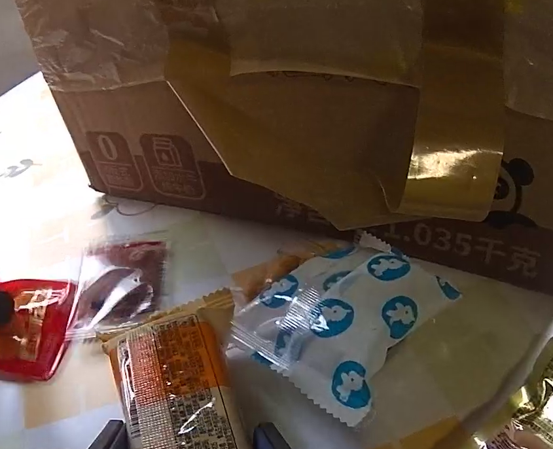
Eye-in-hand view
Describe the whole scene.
A brown cardboard box with loose tape and printed Chinese text stands on a light patterned cloth. In front of it lie several small wrapped packets, including a white one with blue circles, an orange and tan bar-shaped one and a red one. A shiny gold and green wrapper is partly visible at the lower right.
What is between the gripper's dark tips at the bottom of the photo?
A bar-shaped packet in an orange and tan wrapper is between the tips, though it isn't clear whether they are gripping it.
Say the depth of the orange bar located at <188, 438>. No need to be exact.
About 122mm from the camera.
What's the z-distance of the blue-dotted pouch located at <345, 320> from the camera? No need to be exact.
182mm or so.
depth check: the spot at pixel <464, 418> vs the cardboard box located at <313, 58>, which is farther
I'd go with the cardboard box located at <313, 58>.
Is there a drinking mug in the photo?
No, there is no mug.
